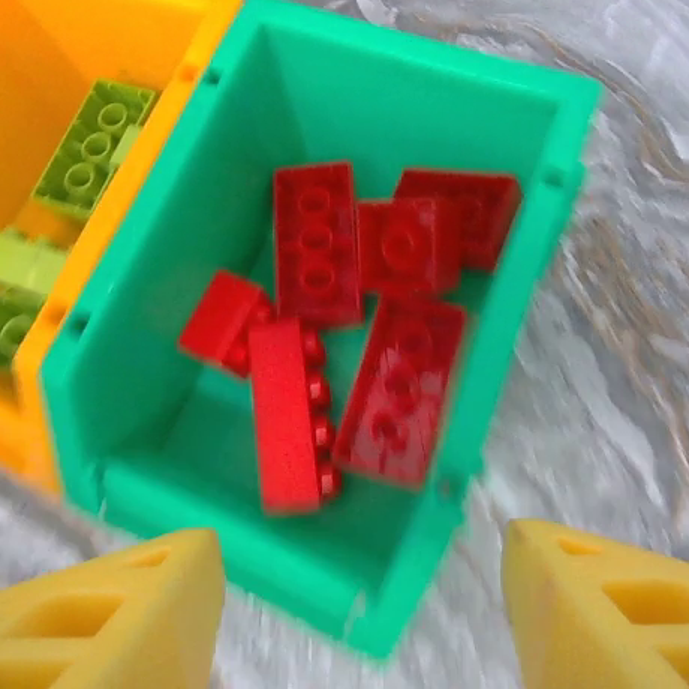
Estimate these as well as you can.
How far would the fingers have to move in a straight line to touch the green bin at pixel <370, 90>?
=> 0.154 m.
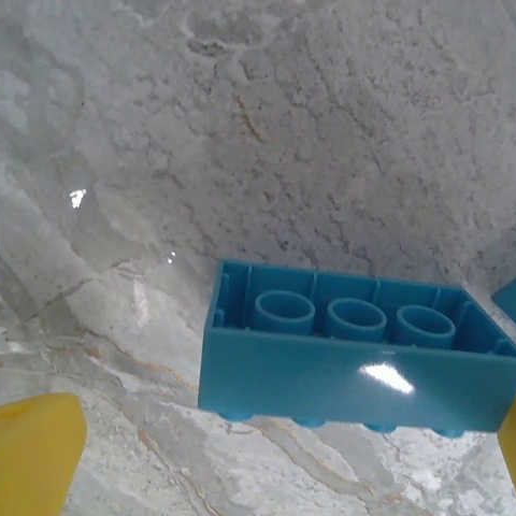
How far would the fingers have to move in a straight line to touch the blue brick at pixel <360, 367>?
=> 0.024 m.
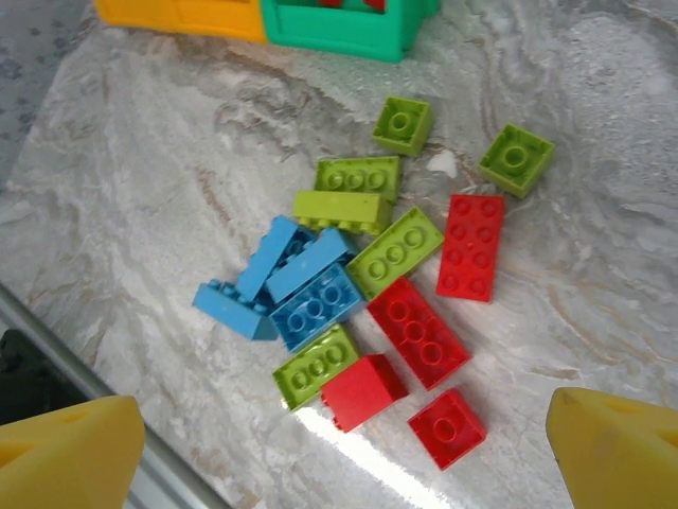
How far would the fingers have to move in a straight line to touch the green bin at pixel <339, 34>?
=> 0.280 m.
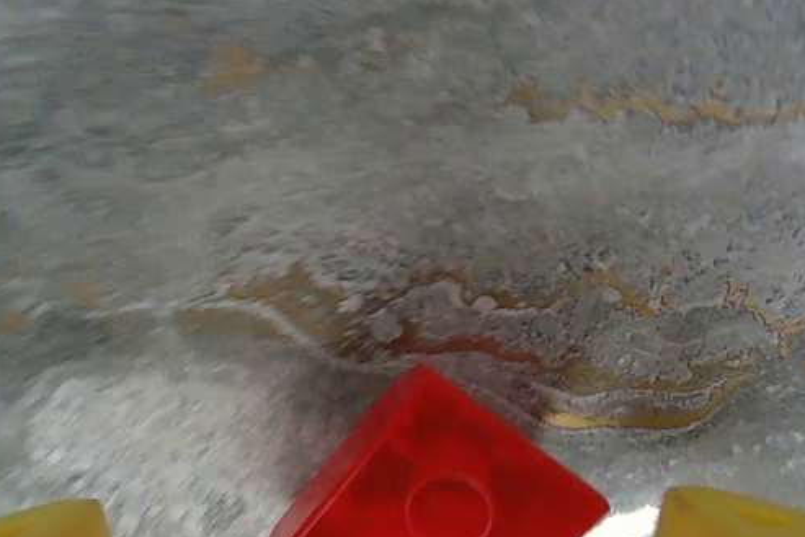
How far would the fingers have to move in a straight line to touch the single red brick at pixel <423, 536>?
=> 0.007 m.
